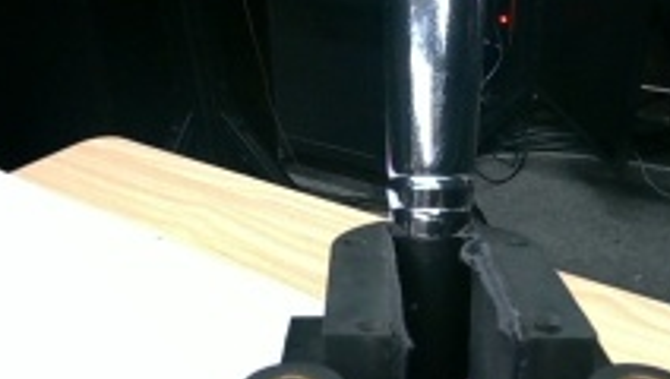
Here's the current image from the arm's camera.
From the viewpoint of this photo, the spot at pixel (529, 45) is 191.7 cm away.
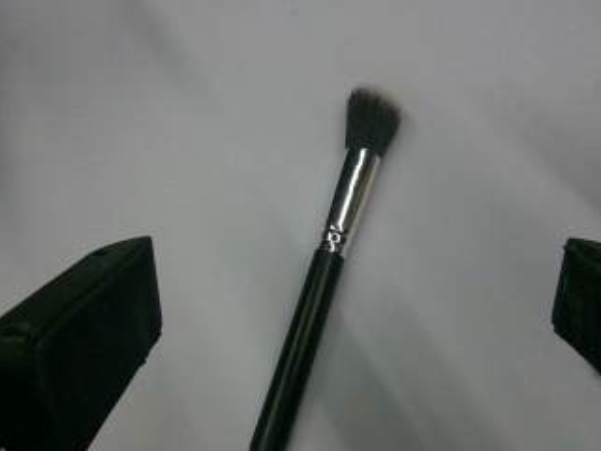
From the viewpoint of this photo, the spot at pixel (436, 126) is 17.3 cm away.
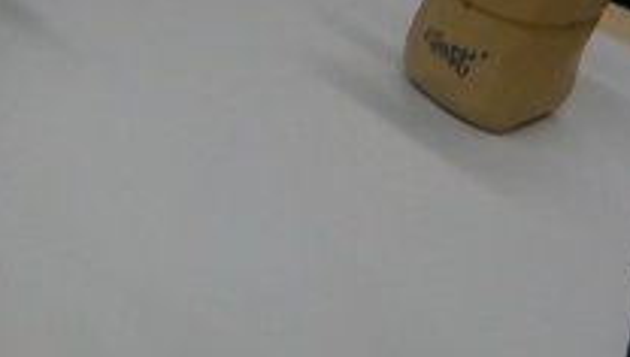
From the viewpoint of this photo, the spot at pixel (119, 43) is 36.5 cm away.
